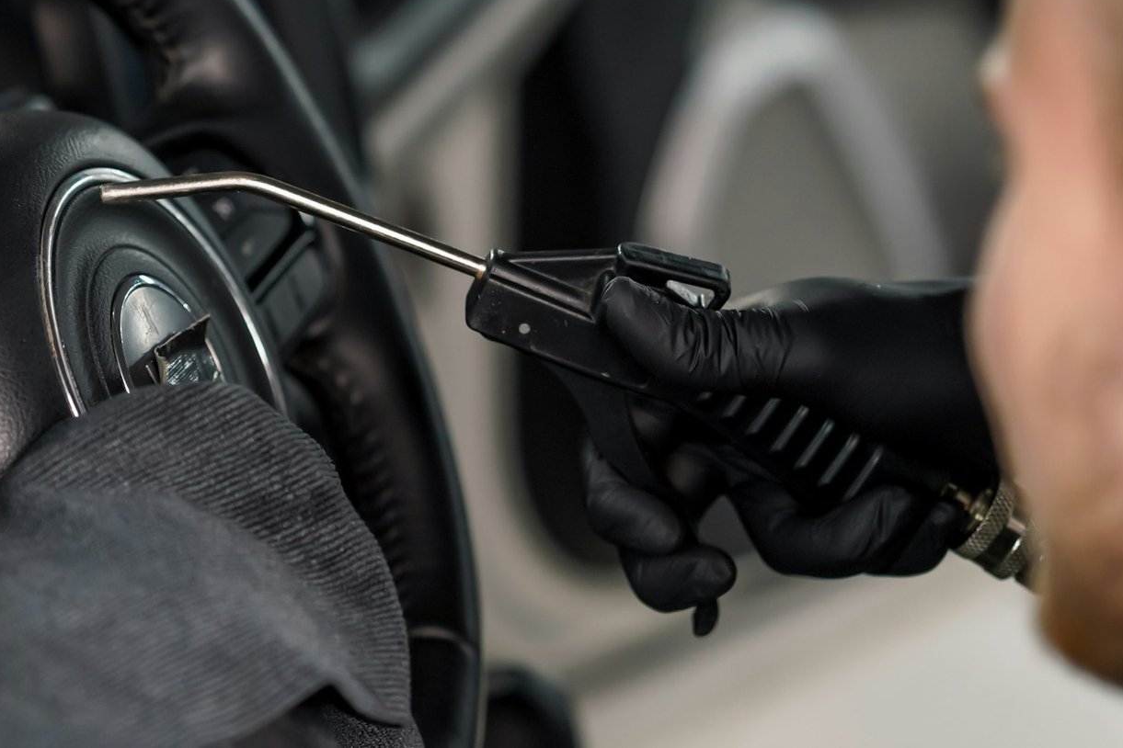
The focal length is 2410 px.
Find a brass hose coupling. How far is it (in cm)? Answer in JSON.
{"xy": [999, 534], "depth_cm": 80.8}
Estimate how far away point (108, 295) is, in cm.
74.9
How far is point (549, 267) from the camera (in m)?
0.753
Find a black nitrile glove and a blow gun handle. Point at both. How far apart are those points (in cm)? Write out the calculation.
Black nitrile glove: pixel (825, 373), depth: about 80.8 cm
Blow gun handle: pixel (613, 376), depth: about 76.5 cm
Difference in the image plane: about 7.4 cm
Depth difference = 80.8 - 76.5 = 4.3 cm
Distance = sqrt(difference in the image plane^2 + depth difference^2) = sqrt(7.4^2 + 4.3^2) = 8.6 cm
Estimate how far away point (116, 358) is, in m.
0.739
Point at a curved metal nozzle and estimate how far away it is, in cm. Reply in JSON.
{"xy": [300, 206], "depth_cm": 74.9}
